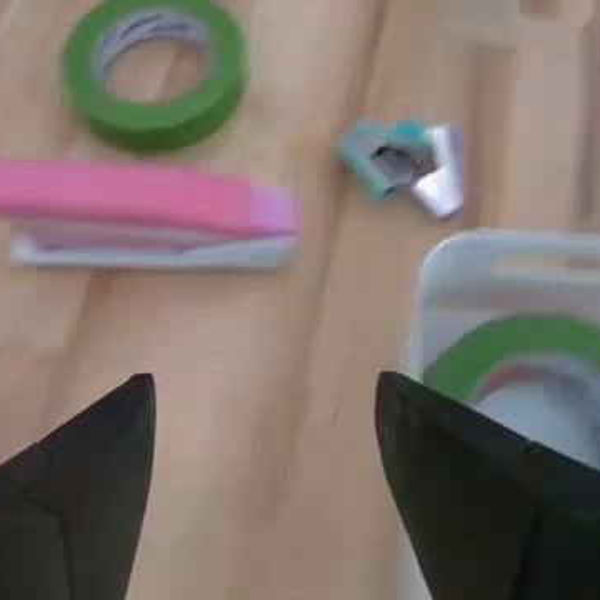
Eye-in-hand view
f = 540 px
Input: If the screen darkens row by row starting at the bottom, which of the green tape roll at [510, 339] or the pink stapler at [135, 215] goes dark first?
Output: the green tape roll
Input: If you cut the photo vertically between the green tape roll at [510, 339] and the pink stapler at [135, 215], would the pink stapler at [135, 215] be on the right-hand piece?
Output: no
Input: Should the gripper head right in the camera's view if it wants to get sideways closer to the green tape roll at [510, 339]?
Output: yes
Input: Which way should the pink stapler at [135, 215] slide to get farther from the centre of the photo, right or left?
Output: left
